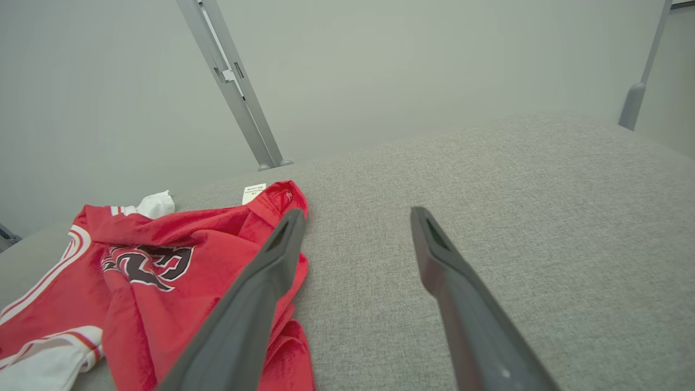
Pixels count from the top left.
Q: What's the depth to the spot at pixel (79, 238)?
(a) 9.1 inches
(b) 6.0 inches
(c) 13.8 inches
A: c
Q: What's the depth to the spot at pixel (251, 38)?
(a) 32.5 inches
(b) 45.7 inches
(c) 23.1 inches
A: c
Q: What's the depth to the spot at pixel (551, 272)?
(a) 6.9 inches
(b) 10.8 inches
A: a
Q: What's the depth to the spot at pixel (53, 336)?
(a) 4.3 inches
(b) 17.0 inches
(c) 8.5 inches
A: c
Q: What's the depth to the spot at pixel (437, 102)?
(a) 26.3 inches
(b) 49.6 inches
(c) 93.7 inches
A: a
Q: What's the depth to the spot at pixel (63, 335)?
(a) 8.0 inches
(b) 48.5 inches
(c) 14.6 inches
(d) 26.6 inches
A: a
